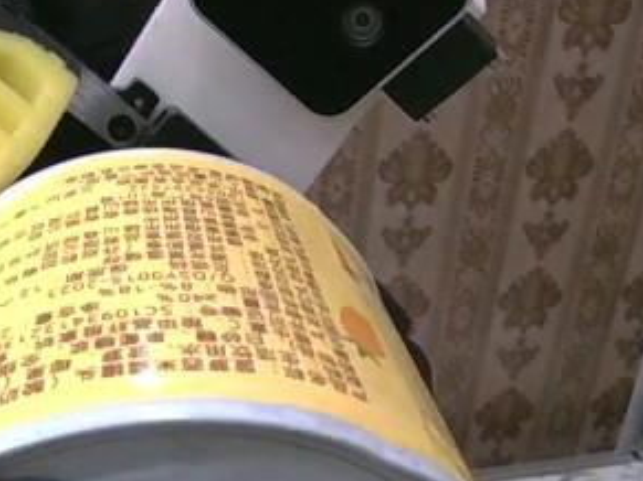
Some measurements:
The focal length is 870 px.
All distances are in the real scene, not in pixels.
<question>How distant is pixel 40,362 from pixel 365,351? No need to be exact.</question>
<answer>Around 3 cm.</answer>
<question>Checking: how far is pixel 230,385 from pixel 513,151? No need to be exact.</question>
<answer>Roughly 74 cm.</answer>
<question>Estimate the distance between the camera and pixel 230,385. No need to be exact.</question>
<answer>Around 7 cm.</answer>
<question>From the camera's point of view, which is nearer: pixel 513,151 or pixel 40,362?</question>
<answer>It looks like pixel 40,362 is nearer.</answer>
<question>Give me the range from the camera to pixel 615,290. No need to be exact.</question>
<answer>Its depth is about 89 cm.</answer>
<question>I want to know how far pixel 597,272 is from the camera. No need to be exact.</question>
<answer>Depth: 87 cm.</answer>
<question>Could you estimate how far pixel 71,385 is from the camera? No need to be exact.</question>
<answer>Maybe 7 cm.</answer>
